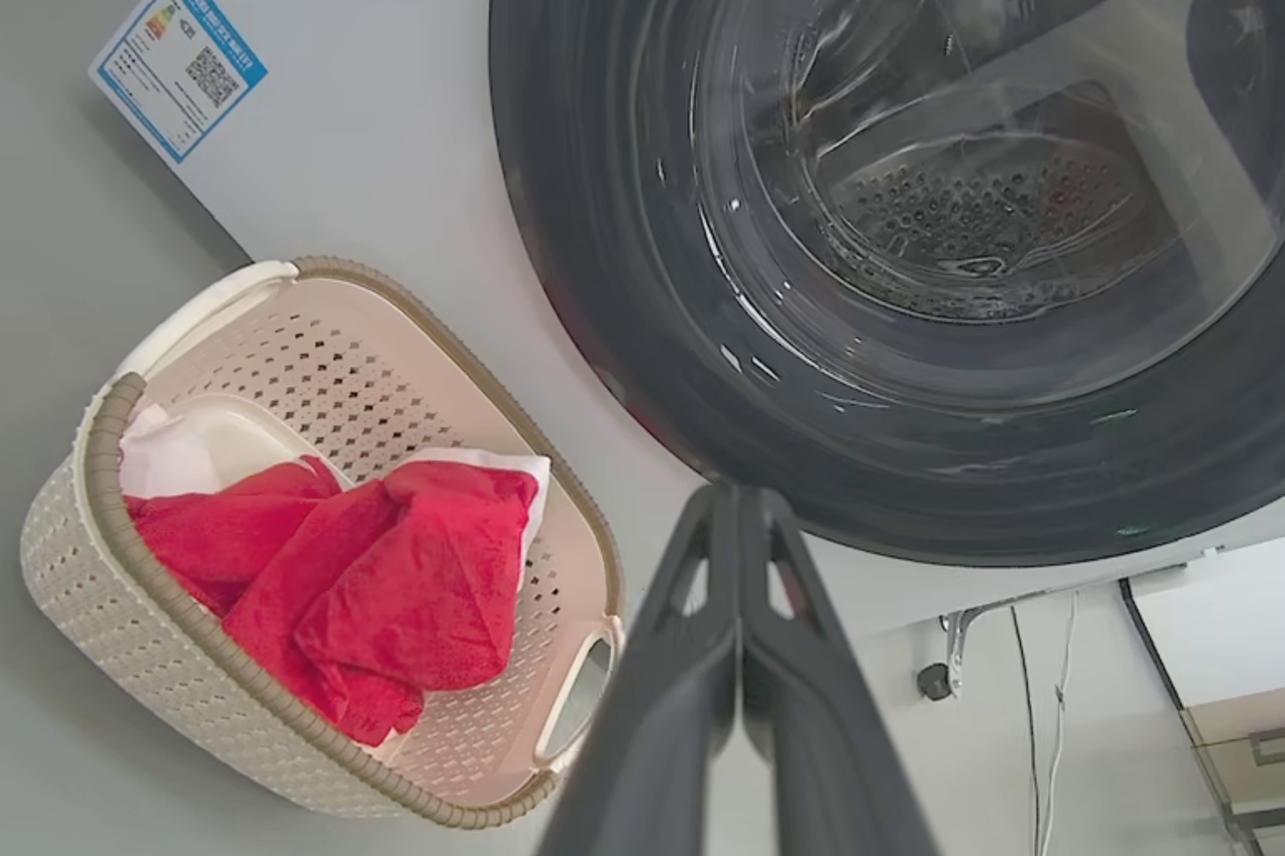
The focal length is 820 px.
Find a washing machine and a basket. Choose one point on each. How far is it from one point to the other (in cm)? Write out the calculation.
Washing machine: pixel (1110, 179), depth: about 40.0 cm
Basket: pixel (302, 342), depth: about 46.5 cm
Offset across the image: about 44.1 cm
Depth offset = 46.5 - 40.0 = 6.5 cm
Straight-line distance = sqrt(offset across the image^2 + depth offset^2) = sqrt(44.1^2 + 6.5^2) = 44.6 cm
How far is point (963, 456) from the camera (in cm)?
46.0
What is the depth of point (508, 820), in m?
0.394
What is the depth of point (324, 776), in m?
0.366
